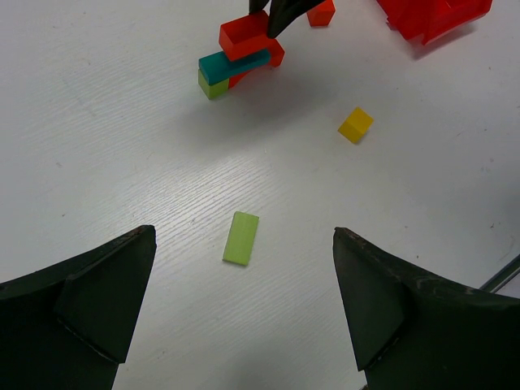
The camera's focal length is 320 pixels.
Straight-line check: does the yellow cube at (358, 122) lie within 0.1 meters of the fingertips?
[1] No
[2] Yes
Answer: 1
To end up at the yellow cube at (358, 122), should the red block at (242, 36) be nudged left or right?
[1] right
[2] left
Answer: 1
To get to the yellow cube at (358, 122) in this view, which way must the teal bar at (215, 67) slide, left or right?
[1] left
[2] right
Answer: 2
